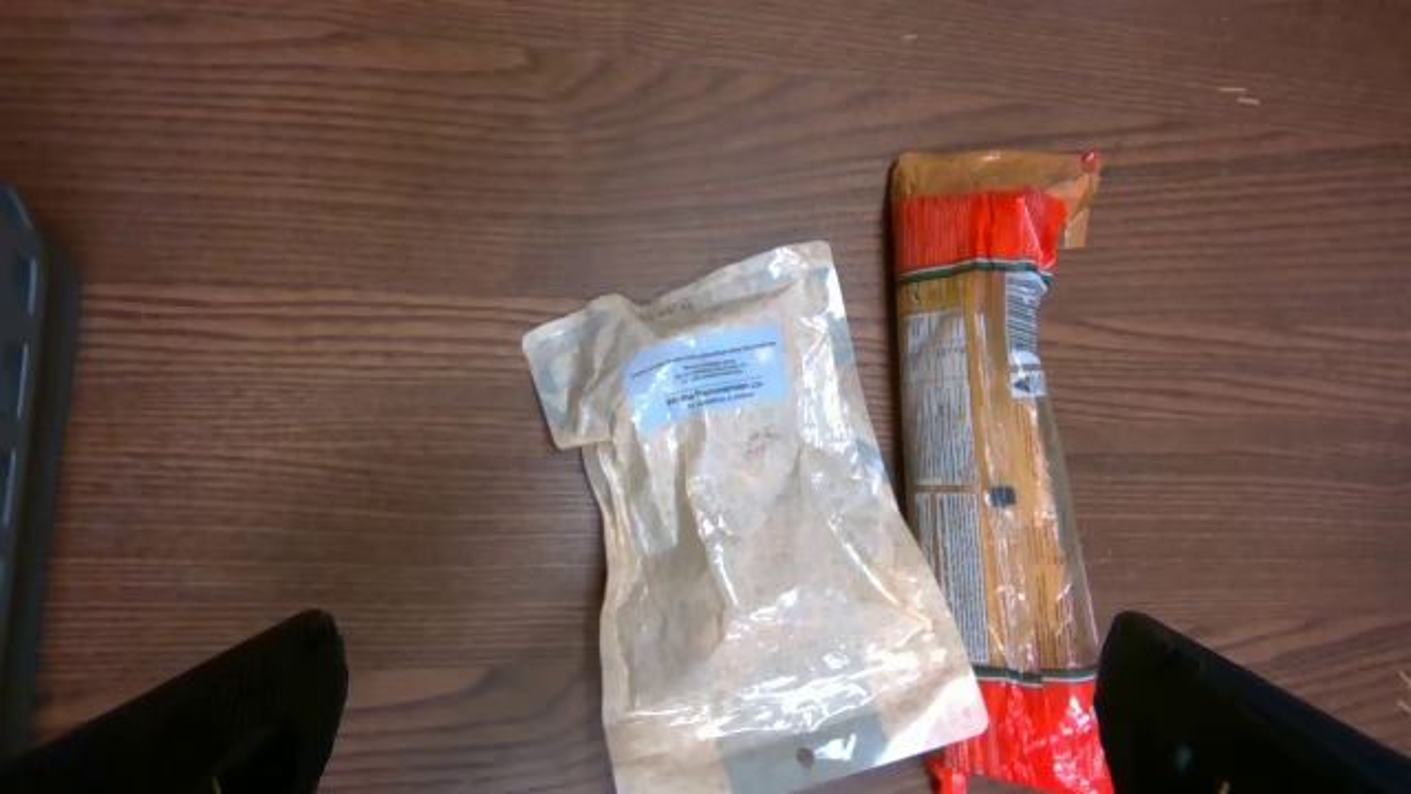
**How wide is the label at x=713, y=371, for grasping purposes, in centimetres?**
3.2

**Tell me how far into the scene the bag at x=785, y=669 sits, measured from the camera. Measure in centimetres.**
29.7

